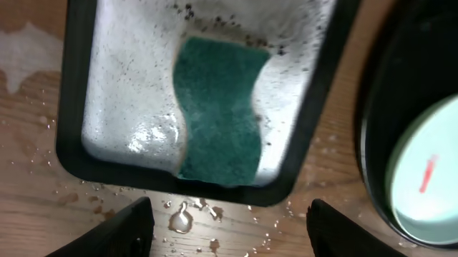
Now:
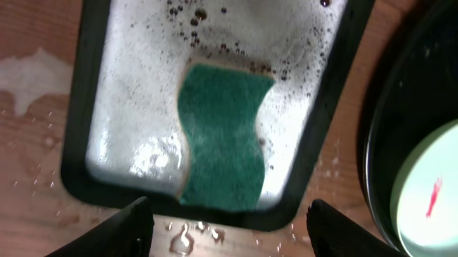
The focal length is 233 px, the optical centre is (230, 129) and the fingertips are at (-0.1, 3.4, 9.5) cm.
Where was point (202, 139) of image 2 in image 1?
[199, 115]
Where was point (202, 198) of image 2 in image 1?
[199, 174]
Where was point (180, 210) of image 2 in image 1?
[178, 187]
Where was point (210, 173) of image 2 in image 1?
[207, 149]
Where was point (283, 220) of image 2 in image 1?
[279, 195]
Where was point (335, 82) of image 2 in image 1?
[331, 56]
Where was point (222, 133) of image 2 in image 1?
[218, 108]
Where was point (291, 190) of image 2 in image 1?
[288, 166]
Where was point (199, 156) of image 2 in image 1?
[195, 132]
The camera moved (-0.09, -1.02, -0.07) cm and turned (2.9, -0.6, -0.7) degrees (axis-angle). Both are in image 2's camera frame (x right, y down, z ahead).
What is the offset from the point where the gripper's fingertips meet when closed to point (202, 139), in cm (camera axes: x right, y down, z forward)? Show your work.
Match in image 1: (199, 115)
Lens distortion: small
With the camera's turn undone = (199, 115) rotated by (-2.9, 0.6, 0.7) degrees = (202, 126)
Shift in y = 126 - 139 = -13 px
Pixels from centre = 126 - 129 = -3 px
Depth = (focal length * move down - pixels from centre * move ahead) / shift = (233 * (-1.02) - (-3) * (-0.07)) / (-13) = (-237.66 - 0.21) / (-13) = -237.87 / (-13) = 18.3 cm
Right of the camera = (x - centre x) * depth / focal length = (202 - 230) * 18.3 / 233 = -2.2 cm
Down from the camera = (y - centre y) * depth / focal length = (139 - 129) * 18.3 / 233 = 0.8 cm
Offset = (right, down, depth) - fingertips = (-2.2, 0.8, 18.3) - (-0.1, 3.4, 9.5) = (-2.1, -2.6, 8.8) cm
Between the fingers? no
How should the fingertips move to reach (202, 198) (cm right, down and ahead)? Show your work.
Match in image 1: (199, 174)
Lens distortion: small
With the camera's turn undone = (199, 174) rotated by (-2.9, 0.6, 0.7) degrees = (201, 186)
Shift in y = 186 - 198 = -12 px
Pixels from centre = 186 - 129 = 57 px
Depth = (focal length * move down - pixels from centre * move ahead) / shift = (233 * (-1.02) - 57 * (-0.07)) / (-12) = (-237.66 - (-3.99)) / (-12) = -233.67 / (-12) = 19.5 cm
Right of the camera = (x - centre x) * depth / focal length = (202 - 230) * 19.5 / 233 = -2.3 cm
Down from the camera = (y - centre y) * depth / focal length = (198 - 129) * 19.5 / 233 = 5.8 cm
Offset = (right, down, depth) - fingertips = (-2.3, 5.8, 19.5) - (-0.1, 3.4, 9.5) = (-2.2, 2.4, 10.0) cm
Between the fingers? no
